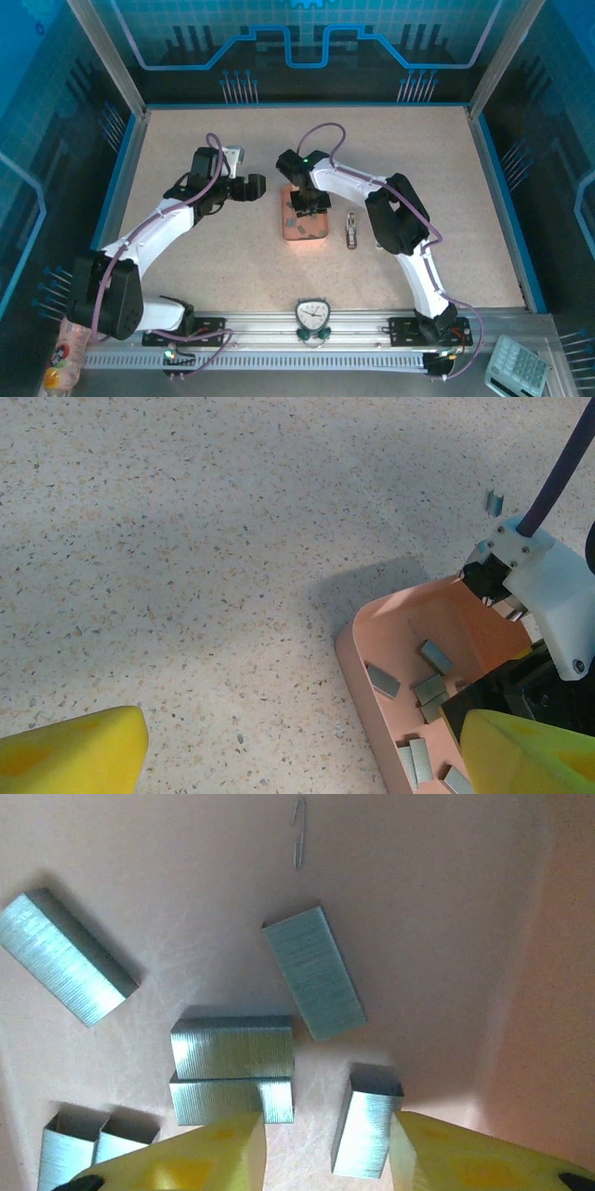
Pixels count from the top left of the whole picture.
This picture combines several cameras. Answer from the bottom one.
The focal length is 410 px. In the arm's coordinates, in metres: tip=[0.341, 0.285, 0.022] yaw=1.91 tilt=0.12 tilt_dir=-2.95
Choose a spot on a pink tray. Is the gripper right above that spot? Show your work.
Pink tray: pixel (572, 932)
Where the gripper would land: (327, 1110)
Error right in the image ≈ 0.047 m
Error up in the image ≈ 0.045 m
Image right, in the arm's axes = (cos(yaw), sin(yaw)) = (cos(1.91), sin(1.91)) = (-0.333, 0.943)
Image up, in the arm's axes = (-sin(yaw), cos(yaw)) = (-0.943, -0.333)
Move = error right × image right + error up × image up = 0.047 × (-0.333, 0.943) + 0.045 × (-0.943, -0.333) = (-0.058, 0.029) m
New position = tip + move = (0.341, 0.285) + (-0.058, 0.029) = (0.283, 0.314) m
Distance to move = √((-0.058)² + 0.029²) = 0.065 m
Lined up (within 0.02 m)? 0.065 ≥ 0.02, so no
